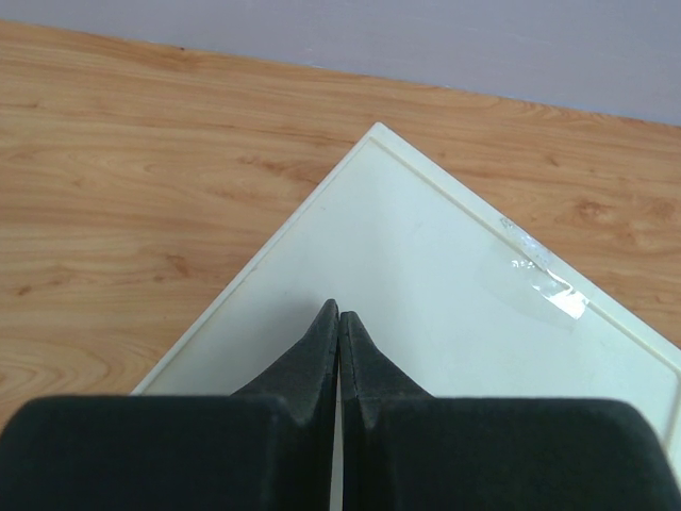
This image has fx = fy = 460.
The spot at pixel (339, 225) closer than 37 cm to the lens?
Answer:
Yes.
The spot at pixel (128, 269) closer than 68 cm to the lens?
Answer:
Yes.
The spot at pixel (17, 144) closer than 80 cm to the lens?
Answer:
Yes.
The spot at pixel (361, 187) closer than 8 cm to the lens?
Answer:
No.
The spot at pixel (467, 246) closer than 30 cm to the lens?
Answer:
Yes.
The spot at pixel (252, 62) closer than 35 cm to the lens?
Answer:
No.
